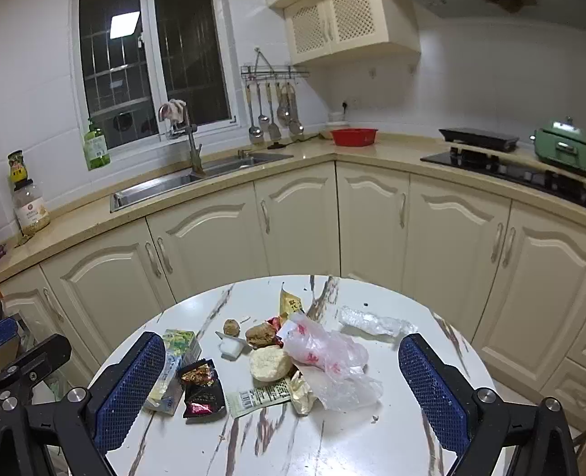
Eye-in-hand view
* **farther from camera (the juice carton at x=174, y=363 vs the round white marble table at x=305, y=463):** The juice carton.
* **the pale bun at x=269, y=363 z-depth:** 30.9 cm.
* **nearest pick (the green sachet at x=265, y=395, the white cup at x=233, y=348):** The green sachet.
* **the point at x=254, y=332 camera distance:** 37.7 cm.
* **depth to the point at x=202, y=235:** 101.6 cm.
* **distance from camera to the black snack wrapper at x=204, y=393:** 29.5 cm.
